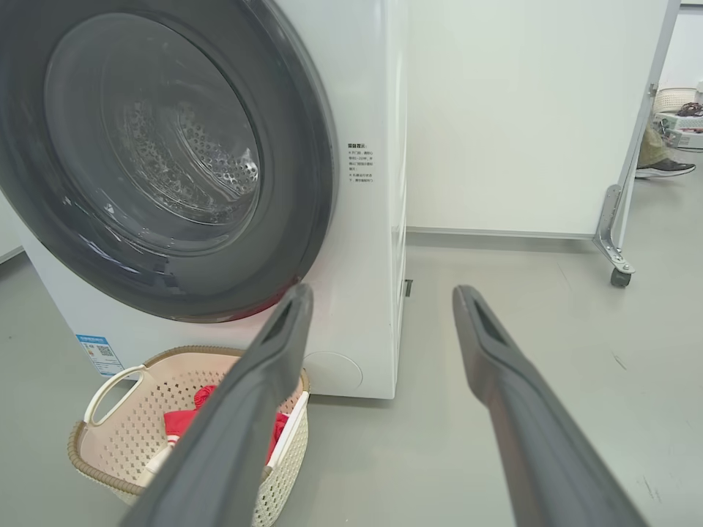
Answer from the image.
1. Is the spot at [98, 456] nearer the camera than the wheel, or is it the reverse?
The spot at [98, 456], by the look of it.
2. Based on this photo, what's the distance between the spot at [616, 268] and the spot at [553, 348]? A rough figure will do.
Close to 35 centimeters.
